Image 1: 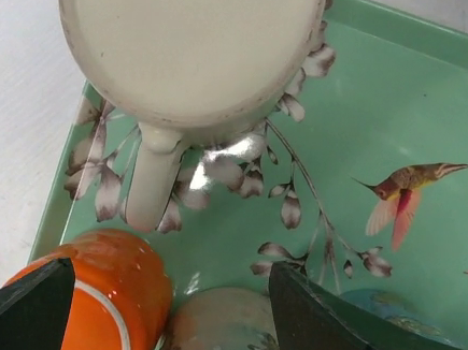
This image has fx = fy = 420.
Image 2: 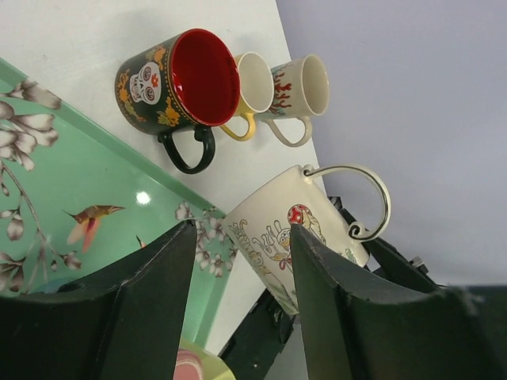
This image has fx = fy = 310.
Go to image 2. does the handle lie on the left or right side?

right

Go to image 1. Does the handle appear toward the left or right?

left

